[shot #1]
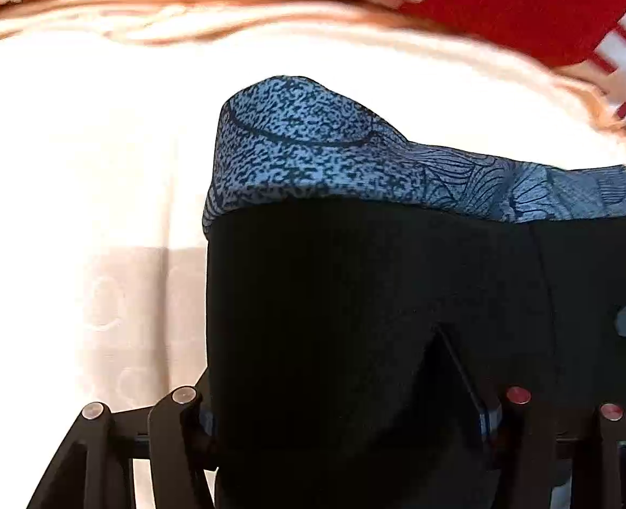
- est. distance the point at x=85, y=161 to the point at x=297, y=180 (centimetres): 18.2
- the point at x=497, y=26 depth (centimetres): 22.0
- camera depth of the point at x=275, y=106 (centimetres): 8.6
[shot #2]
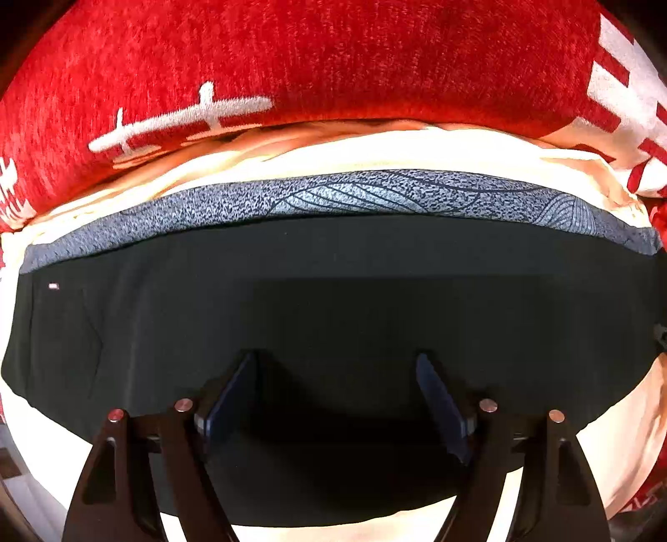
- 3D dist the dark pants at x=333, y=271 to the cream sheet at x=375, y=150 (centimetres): 8.7
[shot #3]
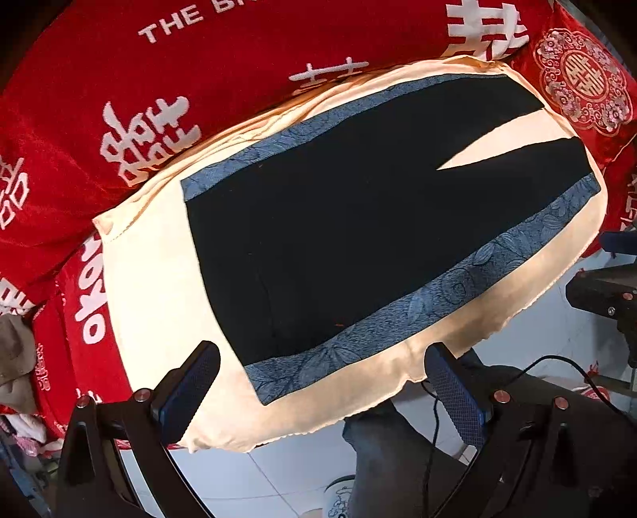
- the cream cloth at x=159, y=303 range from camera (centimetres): 33.0
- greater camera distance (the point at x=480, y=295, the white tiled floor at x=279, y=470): white tiled floor at x=279, y=470
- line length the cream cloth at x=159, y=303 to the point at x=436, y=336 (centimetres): 42.1
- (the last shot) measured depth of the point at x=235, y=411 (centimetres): 30.4
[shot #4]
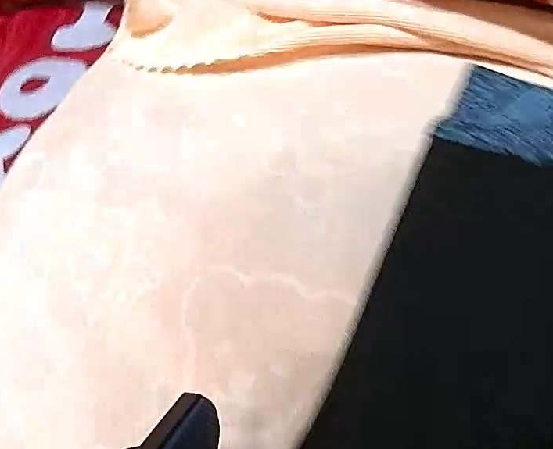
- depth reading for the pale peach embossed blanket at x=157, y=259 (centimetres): 22.0
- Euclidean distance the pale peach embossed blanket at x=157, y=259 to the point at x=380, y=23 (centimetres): 16.6
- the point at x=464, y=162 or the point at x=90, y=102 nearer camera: point at x=464, y=162
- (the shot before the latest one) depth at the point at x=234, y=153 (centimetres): 37.4
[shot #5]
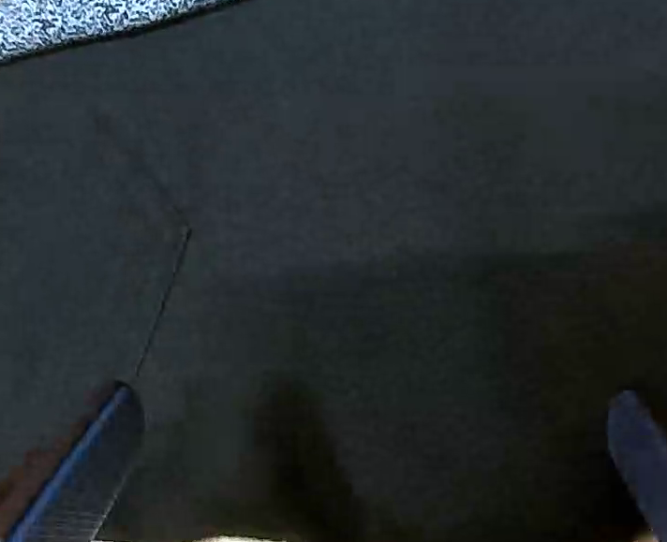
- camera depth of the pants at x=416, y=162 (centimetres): 16.8
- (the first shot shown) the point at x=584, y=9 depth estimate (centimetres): 16.4
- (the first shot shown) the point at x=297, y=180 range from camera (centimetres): 8.2
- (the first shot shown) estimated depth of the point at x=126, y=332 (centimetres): 17.6
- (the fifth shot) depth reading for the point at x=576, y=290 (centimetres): 14.9
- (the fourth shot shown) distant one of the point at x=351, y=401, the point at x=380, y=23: point at x=380, y=23
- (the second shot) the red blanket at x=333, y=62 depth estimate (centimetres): 9.1
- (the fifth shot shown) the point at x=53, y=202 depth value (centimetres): 20.1
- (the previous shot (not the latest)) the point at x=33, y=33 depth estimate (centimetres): 44.4
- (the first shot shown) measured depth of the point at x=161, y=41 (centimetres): 20.4
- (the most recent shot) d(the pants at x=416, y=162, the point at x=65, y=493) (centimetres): 12.9
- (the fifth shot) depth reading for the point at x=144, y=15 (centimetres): 20.3
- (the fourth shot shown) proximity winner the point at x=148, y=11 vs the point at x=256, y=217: point at x=256, y=217
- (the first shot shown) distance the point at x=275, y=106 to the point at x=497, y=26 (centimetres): 28.2
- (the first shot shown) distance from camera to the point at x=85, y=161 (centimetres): 17.7
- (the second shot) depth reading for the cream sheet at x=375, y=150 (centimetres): 15.3
